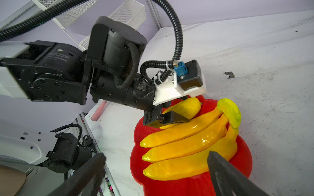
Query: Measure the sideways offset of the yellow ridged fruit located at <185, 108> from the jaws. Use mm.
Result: right 76 mm
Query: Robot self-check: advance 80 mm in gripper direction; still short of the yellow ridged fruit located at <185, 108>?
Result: yes
